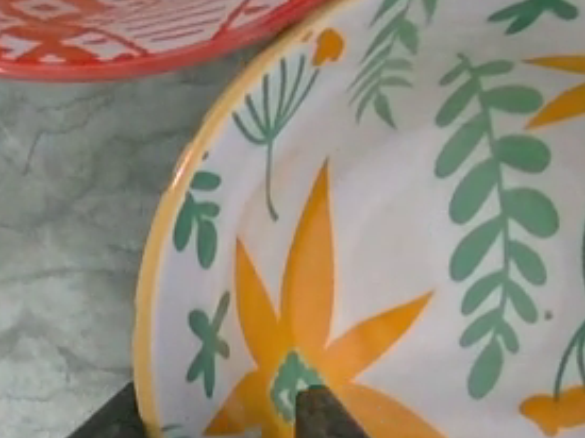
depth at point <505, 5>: 0.127 m.
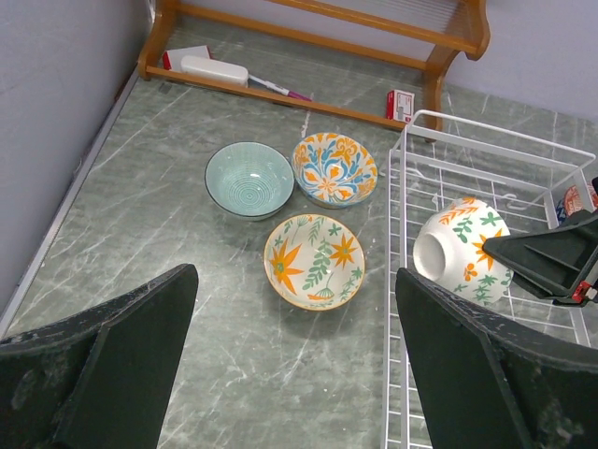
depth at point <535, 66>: 0.661 m.
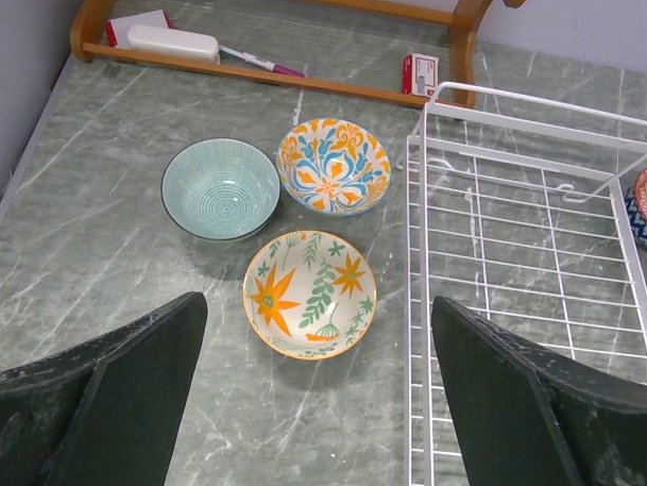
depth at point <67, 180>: 0.439 m.
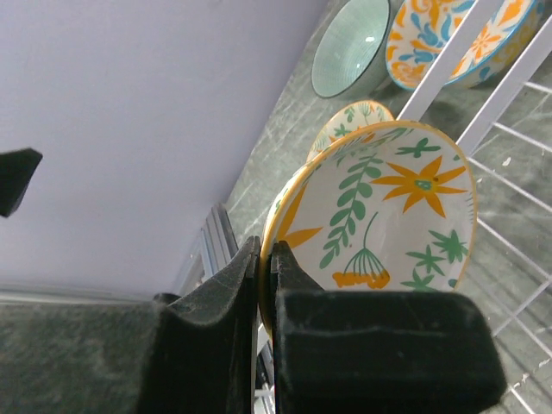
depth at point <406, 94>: 0.336 m.
